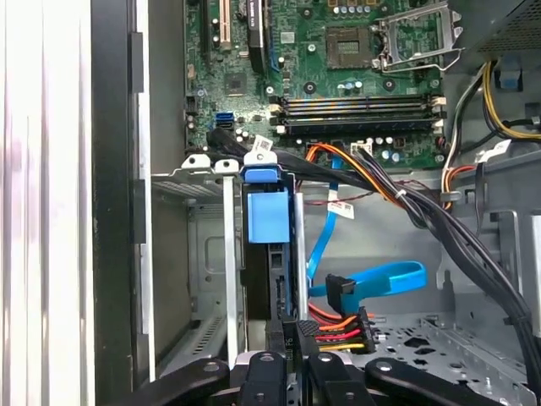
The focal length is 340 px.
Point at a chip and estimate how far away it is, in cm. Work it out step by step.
Location: (348, 42)
Edge pixels: (326, 48), (370, 48)
Apparent span = 370 − 326 = 44 px
True span ≈ 4.2 cm
Depth = focal length × true span / apparent span = 340 × 4.2 / 44 = 32.5 cm
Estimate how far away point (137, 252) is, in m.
0.16
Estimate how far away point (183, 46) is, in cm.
32.5
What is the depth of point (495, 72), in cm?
32.4
